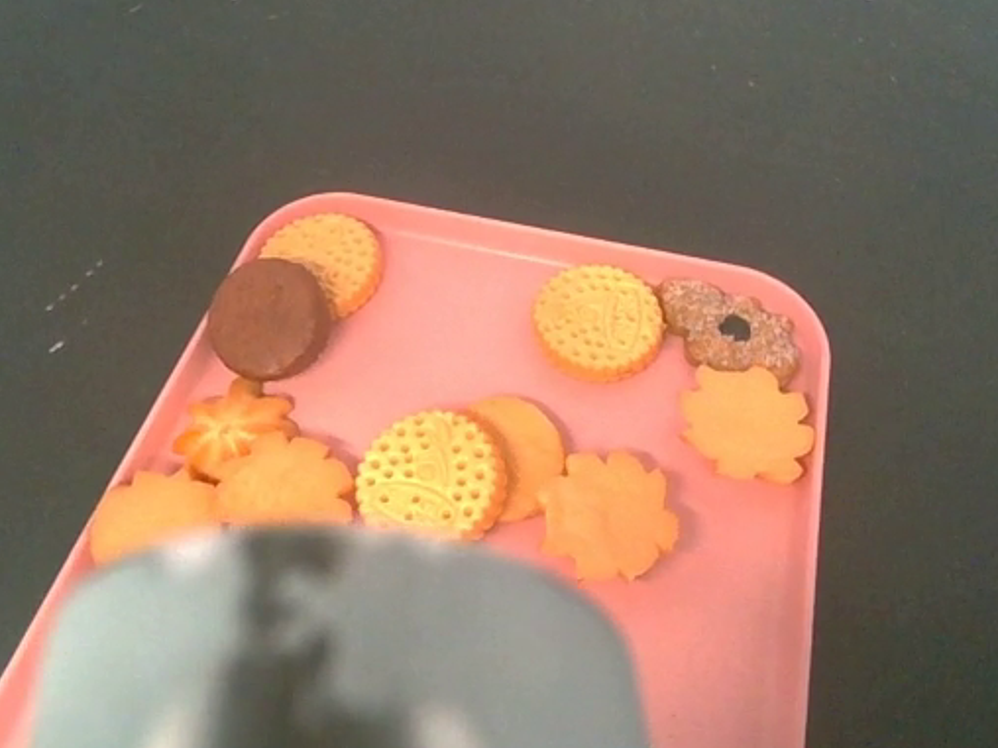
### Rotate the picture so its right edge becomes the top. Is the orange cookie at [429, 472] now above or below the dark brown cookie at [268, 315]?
above

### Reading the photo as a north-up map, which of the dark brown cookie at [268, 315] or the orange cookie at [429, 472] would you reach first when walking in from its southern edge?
the orange cookie

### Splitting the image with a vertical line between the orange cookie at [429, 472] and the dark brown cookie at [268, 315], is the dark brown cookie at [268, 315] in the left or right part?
left

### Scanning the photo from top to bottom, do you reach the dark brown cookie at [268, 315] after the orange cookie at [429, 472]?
no

